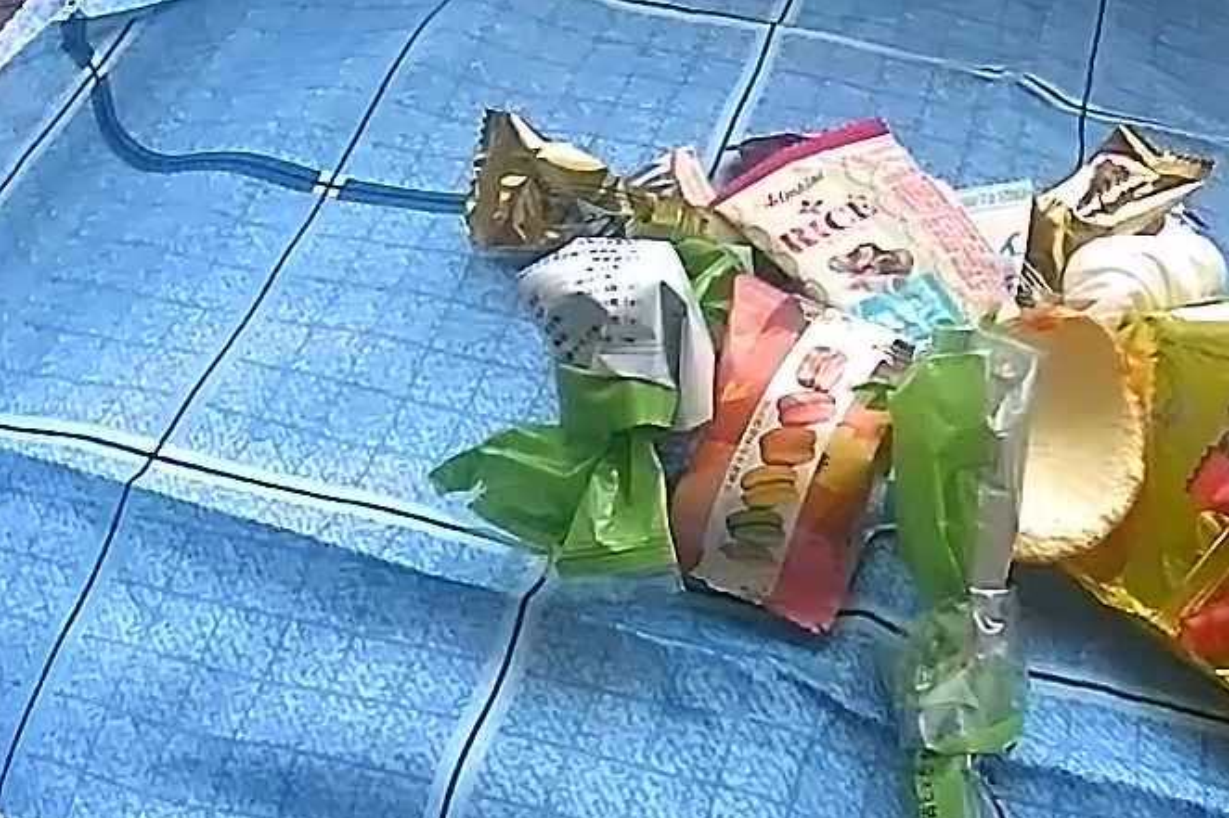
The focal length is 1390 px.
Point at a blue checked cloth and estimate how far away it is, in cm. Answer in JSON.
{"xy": [49, 575], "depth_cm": 32.2}
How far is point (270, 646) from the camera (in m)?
0.32
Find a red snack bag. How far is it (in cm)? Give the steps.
Location: (771, 501)
Edges: (743, 598), (827, 313)
Size in pixels = sqrt((827 - 743)^2 + (598 - 313)^2) = 297 px
True size ≈ 7.1 cm
Distance = focal length * true size / size in pixels = 1390 * 7.1 / 297 = 33.2 cm
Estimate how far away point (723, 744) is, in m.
0.31
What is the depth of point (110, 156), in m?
0.39
